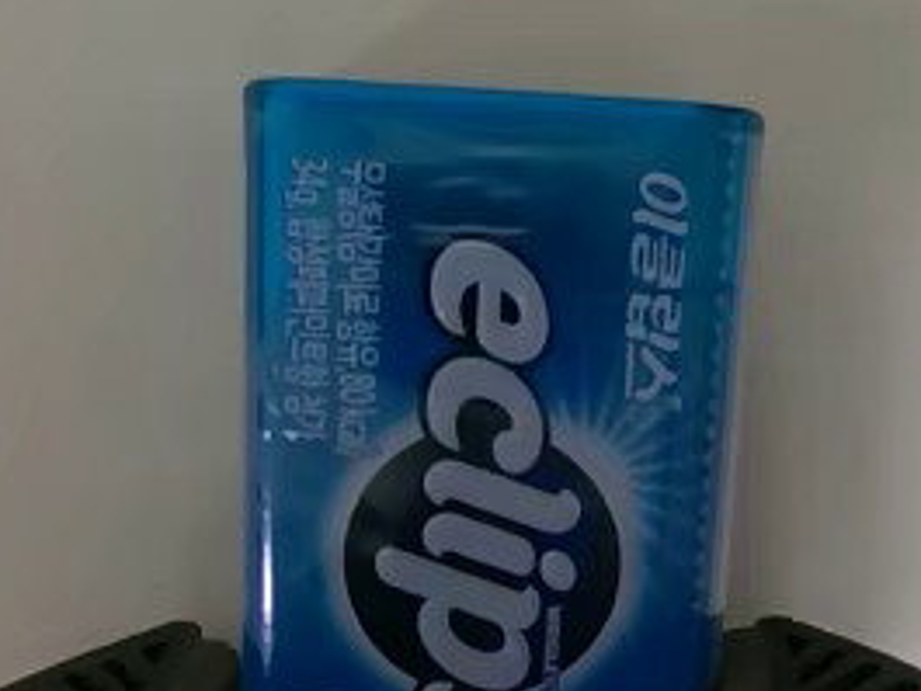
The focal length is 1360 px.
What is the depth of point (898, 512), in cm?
12.7
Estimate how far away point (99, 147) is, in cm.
11.1
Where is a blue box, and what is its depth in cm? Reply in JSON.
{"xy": [495, 272], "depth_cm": 10.0}
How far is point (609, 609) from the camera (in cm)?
10.6
